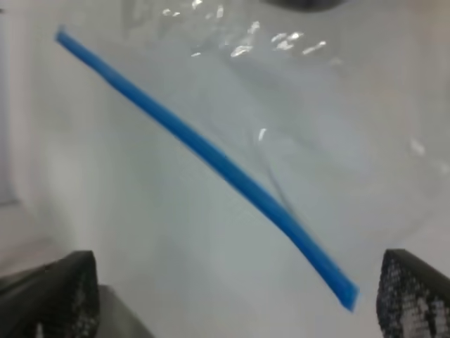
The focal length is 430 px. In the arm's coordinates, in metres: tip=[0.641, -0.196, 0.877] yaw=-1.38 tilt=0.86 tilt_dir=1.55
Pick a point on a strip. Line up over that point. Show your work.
Strip: at (203, 151)
Where the gripper would land: (439, 187)
Offset right in the image: about -0.185 m
Offset up in the image: about -0.010 m (measured parallel to the ground, though from here the point appears above the landing spot)
Image right, in the arm's axes = (cos(yaw), sin(yaw)) = (cos(-1.38), sin(-1.38)) = (0.190, -0.982)
Image up, in the arm's axes = (-sin(yaw), cos(yaw)) = (0.982, 0.190)
Move = offset right * image right + offset up * image up = -0.185 * (0.190, -0.982) + (-0.010) * (0.982, 0.190) = (-0.045, 0.180) m
New position = tip + move = (0.641, -0.196) + (-0.045, 0.180) = (0.596, -0.016) m
Length of the move = sqrt((-0.045)^2 + 0.180^2) = 0.186 m
Lined up already (within 0.02 m)? 0.186 >= 0.02, so no
